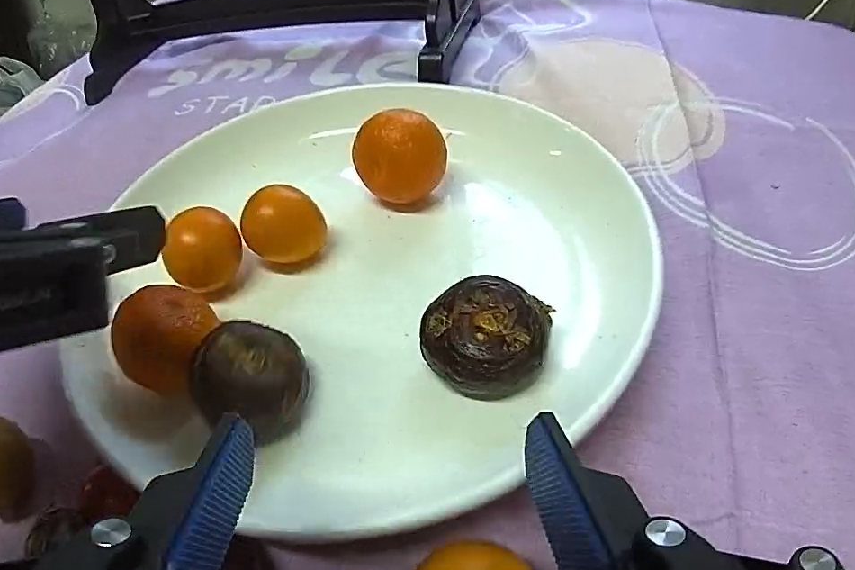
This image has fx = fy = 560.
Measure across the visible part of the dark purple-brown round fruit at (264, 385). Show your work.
Real size ≈ 4.3 cm
Edge pixels: (193, 356), (307, 403)
Size in pixels = √((307 - 193)² + (403 - 356)²) = 123 px
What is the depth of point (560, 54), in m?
0.365
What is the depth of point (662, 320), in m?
0.207
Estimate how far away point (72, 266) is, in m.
0.106
